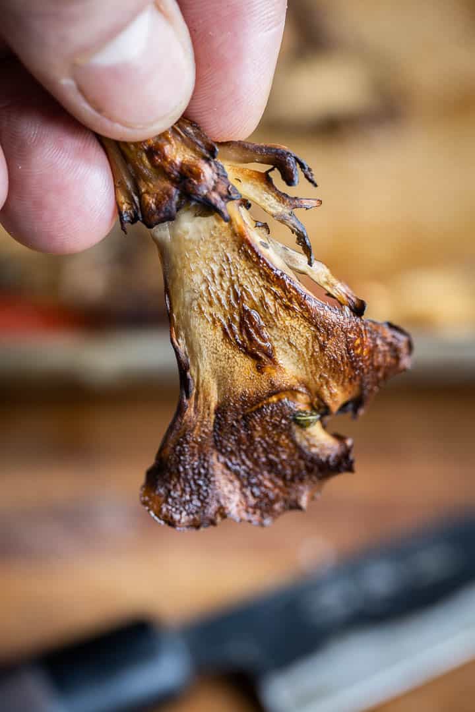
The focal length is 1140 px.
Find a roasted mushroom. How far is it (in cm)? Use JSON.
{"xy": [245, 332], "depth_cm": 16.3}
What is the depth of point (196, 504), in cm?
16.8
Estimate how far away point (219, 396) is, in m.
0.17
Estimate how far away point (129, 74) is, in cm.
16.0
